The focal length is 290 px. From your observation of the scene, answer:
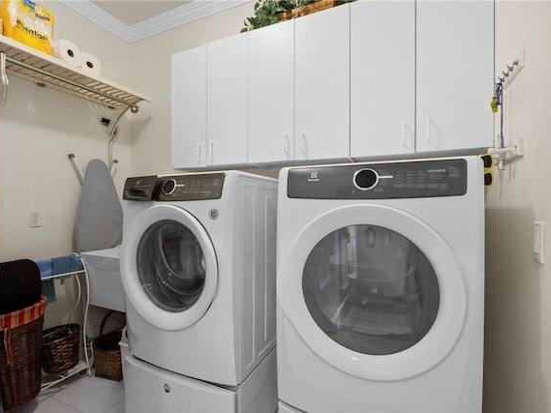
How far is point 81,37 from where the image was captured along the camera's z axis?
221cm

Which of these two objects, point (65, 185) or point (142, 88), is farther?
point (142, 88)

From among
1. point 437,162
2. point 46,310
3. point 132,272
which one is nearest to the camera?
point 437,162

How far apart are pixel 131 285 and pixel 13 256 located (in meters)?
1.13

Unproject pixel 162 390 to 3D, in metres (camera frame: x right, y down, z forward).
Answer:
(-0.50, 0.81, 1.26)

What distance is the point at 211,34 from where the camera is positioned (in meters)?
2.29

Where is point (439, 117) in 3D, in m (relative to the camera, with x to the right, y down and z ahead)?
(0.75, -0.41, 1.36)

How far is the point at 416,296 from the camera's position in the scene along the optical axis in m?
0.99

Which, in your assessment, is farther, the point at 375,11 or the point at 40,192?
the point at 40,192

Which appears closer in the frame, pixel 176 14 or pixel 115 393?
pixel 115 393

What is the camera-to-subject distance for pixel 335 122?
156 centimetres

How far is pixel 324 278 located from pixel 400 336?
0.31 meters

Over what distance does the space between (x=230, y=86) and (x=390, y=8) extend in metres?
0.94

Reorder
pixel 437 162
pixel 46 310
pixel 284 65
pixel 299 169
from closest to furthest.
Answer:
pixel 437 162
pixel 299 169
pixel 284 65
pixel 46 310

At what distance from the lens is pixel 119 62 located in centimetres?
254

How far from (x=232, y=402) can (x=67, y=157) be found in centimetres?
205

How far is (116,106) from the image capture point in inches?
96.4

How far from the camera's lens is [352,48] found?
1503 millimetres

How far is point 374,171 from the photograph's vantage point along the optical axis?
100 centimetres

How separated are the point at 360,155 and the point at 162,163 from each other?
1.74 meters

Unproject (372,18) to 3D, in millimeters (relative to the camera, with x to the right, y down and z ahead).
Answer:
(478, -932, 1461)

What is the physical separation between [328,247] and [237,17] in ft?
6.53

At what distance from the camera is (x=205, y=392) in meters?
1.17
